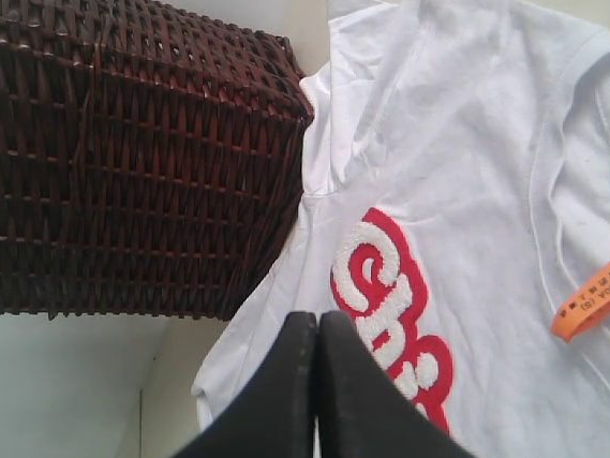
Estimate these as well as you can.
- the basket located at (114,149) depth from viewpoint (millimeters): 437
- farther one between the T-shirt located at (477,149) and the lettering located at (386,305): lettering
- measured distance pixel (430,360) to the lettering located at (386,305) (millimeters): 55
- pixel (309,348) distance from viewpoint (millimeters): 98
